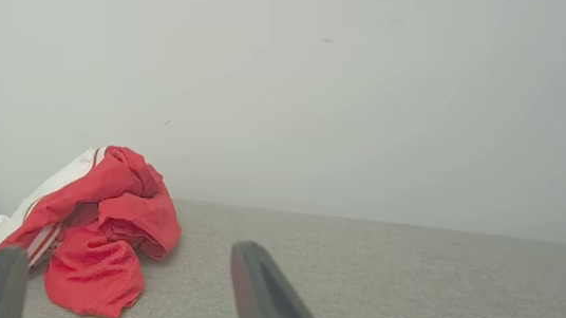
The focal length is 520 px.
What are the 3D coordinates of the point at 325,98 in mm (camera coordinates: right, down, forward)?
(51, -76, 714)

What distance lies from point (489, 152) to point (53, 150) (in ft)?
1.98

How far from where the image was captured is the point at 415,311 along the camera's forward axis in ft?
1.25

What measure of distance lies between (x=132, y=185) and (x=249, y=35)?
13.10 inches

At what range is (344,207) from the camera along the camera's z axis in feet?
2.48

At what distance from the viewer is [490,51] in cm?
68.4

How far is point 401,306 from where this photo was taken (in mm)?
385

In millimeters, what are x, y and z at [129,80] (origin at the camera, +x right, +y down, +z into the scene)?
(-214, -112, 724)

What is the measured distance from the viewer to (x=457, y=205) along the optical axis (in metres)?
0.74

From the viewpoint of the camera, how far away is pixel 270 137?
0.74m

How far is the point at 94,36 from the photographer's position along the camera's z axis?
0.70 metres

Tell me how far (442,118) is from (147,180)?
0.41m

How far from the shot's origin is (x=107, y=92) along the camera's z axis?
731 mm

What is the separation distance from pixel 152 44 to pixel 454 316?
0.51 meters

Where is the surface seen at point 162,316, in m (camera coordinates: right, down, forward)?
(-0.083, 0.111, 0.350)

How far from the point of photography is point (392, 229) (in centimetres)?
51.3

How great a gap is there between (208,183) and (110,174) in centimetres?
35.4

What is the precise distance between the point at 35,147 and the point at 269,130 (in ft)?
1.21
